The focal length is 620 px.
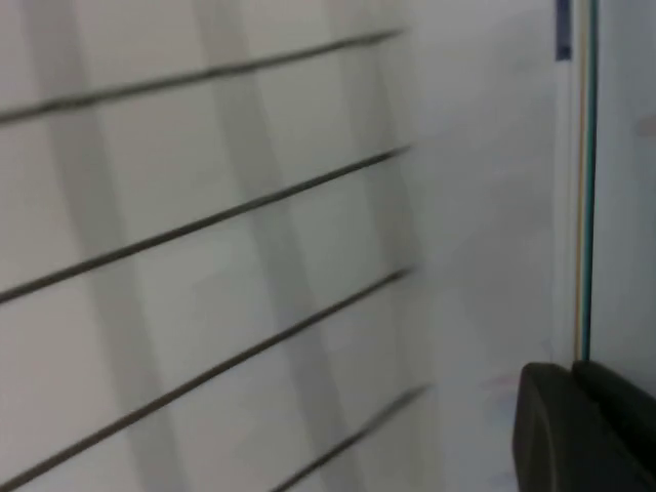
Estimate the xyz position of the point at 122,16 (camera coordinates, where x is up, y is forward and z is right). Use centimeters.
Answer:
(8.1, 21.3, -6.9)

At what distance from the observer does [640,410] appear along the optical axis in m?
0.09

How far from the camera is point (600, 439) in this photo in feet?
0.28

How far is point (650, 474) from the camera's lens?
0.08m

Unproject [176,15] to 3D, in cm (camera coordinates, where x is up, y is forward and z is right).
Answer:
(8.6, 22.5, -5.3)

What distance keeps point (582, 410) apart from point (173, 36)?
0.620 ft

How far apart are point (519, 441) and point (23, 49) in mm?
179

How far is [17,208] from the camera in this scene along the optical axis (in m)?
0.18

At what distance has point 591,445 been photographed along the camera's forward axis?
0.08 meters

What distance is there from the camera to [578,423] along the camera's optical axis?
88 mm

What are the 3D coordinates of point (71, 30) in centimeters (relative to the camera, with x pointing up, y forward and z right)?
(7.2, 20.1, -8.2)

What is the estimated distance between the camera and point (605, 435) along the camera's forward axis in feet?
0.28

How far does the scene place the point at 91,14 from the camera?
0.21 meters

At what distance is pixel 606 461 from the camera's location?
0.08m
